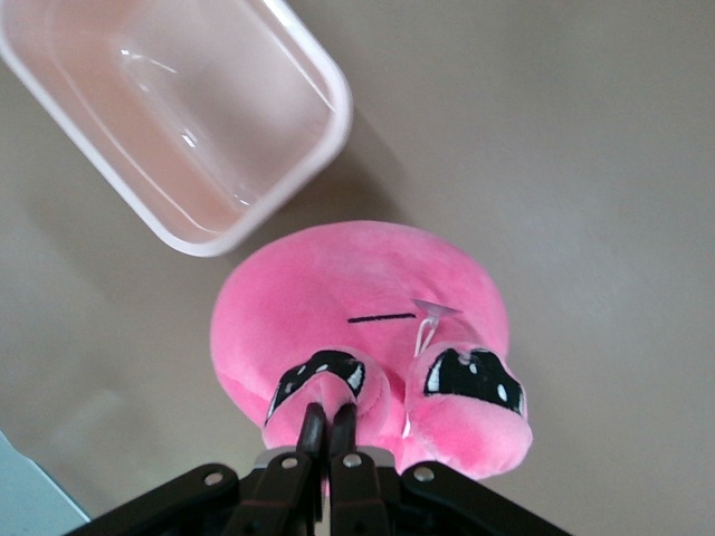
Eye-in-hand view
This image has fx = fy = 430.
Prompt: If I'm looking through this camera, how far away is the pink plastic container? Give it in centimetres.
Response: 53.3

